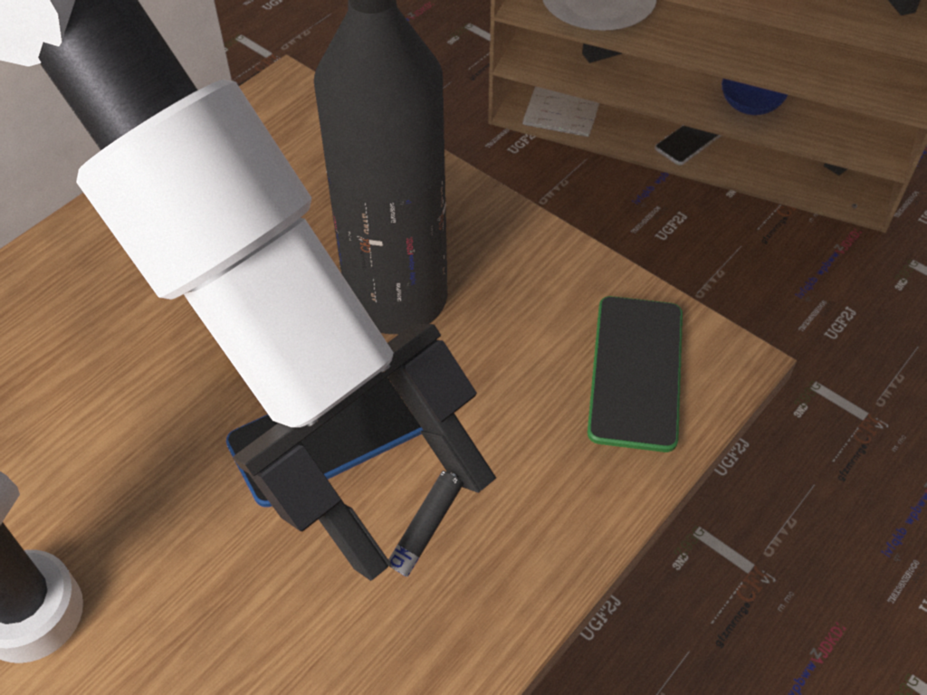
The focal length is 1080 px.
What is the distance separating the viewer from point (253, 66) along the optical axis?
2402 millimetres

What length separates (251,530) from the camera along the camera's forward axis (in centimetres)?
78.9

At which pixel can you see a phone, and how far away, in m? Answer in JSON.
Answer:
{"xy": [636, 375], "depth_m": 0.860}

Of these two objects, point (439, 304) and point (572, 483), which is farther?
point (439, 304)

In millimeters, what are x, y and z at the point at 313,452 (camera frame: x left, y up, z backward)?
(114, -80, -818)

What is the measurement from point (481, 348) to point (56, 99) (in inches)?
20.44

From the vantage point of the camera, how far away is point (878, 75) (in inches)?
77.46

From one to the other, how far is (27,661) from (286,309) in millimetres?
469

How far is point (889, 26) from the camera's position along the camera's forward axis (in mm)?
1842

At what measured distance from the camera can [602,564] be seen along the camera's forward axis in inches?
30.41

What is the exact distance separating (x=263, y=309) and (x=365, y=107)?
35.2 cm

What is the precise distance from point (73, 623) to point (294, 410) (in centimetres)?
43.4

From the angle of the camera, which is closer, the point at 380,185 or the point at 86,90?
the point at 86,90

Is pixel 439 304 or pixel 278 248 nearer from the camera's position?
pixel 278 248

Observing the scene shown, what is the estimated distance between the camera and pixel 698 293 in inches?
79.29

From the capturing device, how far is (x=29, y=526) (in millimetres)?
791

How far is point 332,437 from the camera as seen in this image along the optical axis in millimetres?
826

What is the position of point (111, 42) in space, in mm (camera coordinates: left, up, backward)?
(119, 103, -365)
